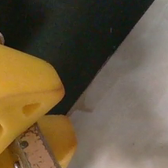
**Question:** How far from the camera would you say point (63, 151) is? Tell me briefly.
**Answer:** Approximately 0.116 m.

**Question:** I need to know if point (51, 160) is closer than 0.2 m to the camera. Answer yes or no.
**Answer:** yes

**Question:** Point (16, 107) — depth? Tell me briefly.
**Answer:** Close to 0.083 m.

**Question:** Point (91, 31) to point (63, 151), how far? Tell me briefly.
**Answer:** About 0.056 m, straight-line.

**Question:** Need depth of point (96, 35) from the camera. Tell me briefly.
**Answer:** Point (96, 35) sits about 0.143 m away.

